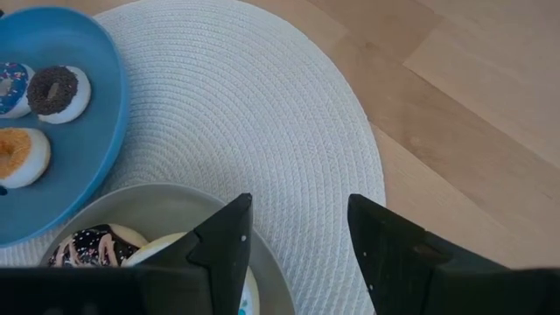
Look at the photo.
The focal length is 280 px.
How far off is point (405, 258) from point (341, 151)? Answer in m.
0.129 m
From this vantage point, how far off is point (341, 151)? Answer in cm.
19.4 cm
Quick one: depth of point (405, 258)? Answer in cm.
6.9 cm
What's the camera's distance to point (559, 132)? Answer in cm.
17.1 cm
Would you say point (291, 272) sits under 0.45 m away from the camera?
Yes
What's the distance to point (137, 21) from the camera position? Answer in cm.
26.2 cm
